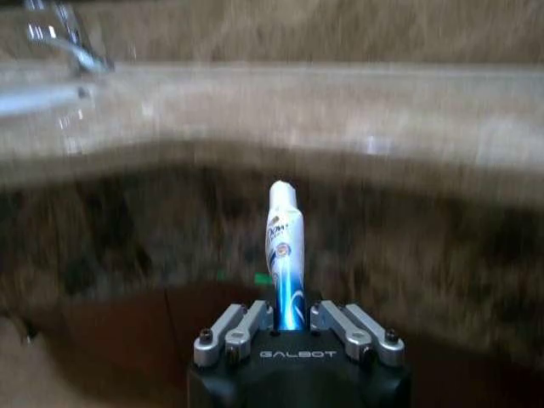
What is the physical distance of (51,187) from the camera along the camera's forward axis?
0.356 metres

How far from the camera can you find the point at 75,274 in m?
0.428

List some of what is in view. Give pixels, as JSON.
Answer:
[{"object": "tube", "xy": [285, 255]}]

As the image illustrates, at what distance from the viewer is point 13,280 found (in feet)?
1.389

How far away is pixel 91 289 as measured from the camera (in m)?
0.444
